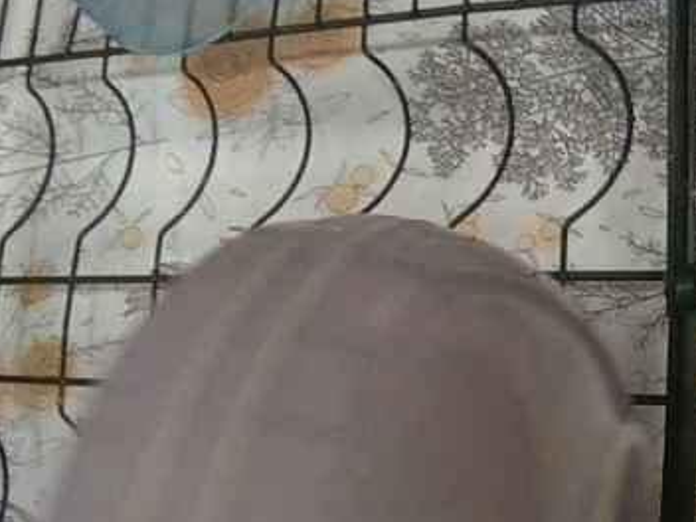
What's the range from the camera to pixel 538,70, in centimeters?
approximately 27.1 centimeters
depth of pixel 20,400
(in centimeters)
approximately 31.8 centimeters
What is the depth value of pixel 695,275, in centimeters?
approximately 22.9 centimeters
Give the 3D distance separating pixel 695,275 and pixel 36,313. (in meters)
approximately 0.253 meters
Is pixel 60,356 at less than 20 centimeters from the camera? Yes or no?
no
